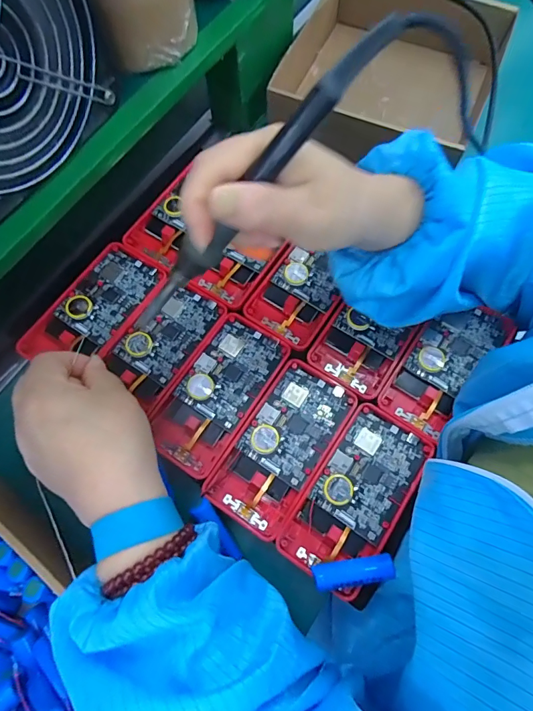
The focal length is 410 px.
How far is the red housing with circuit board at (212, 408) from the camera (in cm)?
32.0
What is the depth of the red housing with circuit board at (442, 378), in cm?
32.3
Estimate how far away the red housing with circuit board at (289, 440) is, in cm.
30.5
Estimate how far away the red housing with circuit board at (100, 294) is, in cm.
34.3
